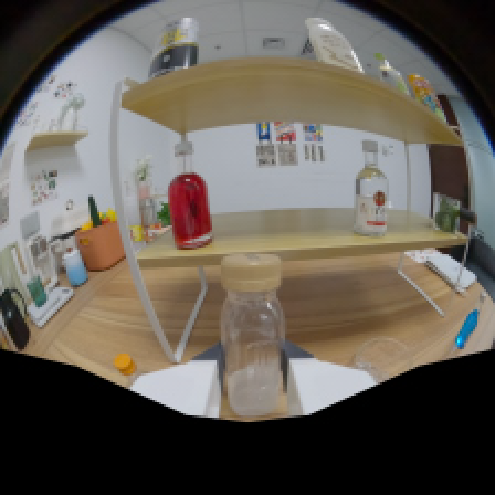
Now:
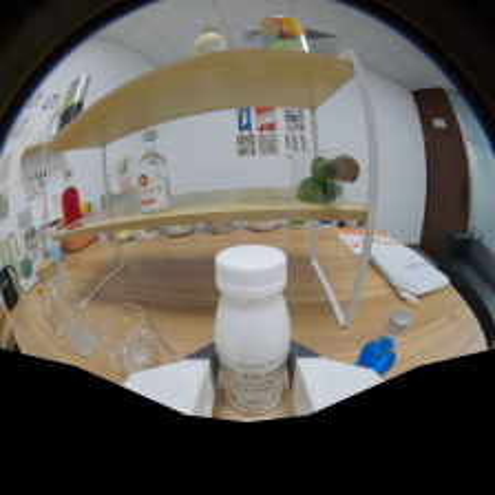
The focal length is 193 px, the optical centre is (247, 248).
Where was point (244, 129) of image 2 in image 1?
[263, 138]
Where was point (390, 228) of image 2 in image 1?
hidden
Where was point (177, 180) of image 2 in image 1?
hidden
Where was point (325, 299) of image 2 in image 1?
[424, 299]
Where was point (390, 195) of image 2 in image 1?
[400, 203]
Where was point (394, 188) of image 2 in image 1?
[403, 196]
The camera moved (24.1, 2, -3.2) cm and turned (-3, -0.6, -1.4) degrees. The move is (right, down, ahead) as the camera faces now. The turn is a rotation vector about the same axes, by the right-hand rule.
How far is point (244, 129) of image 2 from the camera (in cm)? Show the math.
In image 1: (263, 138)
Lens distortion: too large to triangulate
Estimated depth ≈ 168.8 cm
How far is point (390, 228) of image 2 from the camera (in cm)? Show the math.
In image 1: hidden, so can't triangulate
Estimated depth ≈ 199.1 cm
